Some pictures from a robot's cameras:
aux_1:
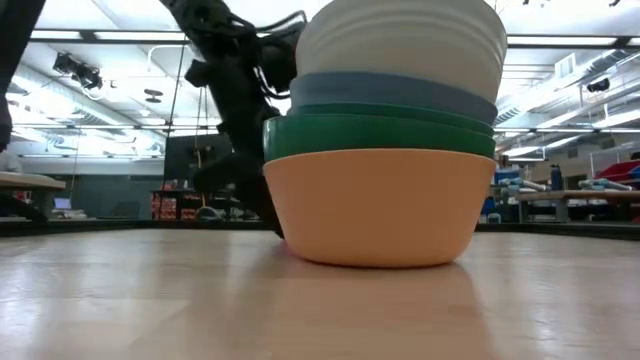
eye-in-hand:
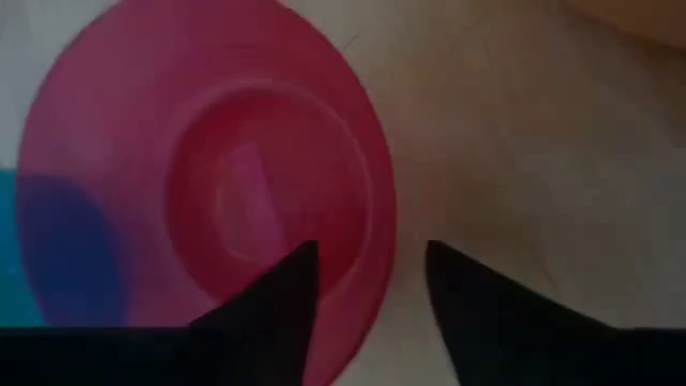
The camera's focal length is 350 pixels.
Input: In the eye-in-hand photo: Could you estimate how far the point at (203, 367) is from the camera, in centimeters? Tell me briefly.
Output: From the lens, the point at (203, 367) is about 3.5 centimetres away.
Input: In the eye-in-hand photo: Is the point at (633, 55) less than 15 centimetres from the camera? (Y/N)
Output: Y
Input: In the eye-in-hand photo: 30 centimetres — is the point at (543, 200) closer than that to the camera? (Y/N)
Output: Y
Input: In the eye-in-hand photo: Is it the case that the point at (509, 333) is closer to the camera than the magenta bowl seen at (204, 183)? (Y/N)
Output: Y
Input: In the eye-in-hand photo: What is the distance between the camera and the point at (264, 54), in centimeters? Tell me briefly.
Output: The estimated depth of the point at (264, 54) from the camera is 13.3 centimetres.
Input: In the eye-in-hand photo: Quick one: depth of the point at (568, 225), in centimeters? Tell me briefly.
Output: The distance from the camera to the point at (568, 225) is 10.5 centimetres.
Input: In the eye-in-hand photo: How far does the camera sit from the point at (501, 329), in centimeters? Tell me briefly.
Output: Seen from the camera, the point at (501, 329) lies at a depth of 6.7 centimetres.
